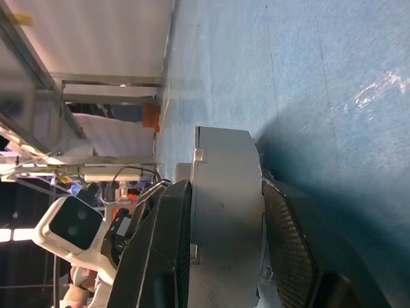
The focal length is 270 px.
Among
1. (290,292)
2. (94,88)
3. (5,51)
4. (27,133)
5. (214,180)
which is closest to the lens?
(290,292)

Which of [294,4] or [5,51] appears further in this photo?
[5,51]

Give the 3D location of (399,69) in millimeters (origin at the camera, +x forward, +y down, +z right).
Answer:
(73, -22, 51)

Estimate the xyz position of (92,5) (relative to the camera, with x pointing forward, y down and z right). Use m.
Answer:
(0.624, -0.346, -0.261)

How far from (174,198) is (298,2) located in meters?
0.10

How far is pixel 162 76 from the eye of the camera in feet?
2.89

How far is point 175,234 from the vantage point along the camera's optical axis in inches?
2.67

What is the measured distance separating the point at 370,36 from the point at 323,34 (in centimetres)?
2.4

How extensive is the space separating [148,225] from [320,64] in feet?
0.28

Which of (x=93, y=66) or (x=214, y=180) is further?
(x=93, y=66)

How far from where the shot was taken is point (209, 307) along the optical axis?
92mm

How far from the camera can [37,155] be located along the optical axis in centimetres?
86.3

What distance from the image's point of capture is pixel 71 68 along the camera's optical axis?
0.86 metres

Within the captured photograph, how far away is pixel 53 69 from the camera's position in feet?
2.82

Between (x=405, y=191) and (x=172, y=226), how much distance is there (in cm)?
6.0

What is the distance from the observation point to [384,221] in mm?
76

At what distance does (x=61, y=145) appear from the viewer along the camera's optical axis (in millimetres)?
900
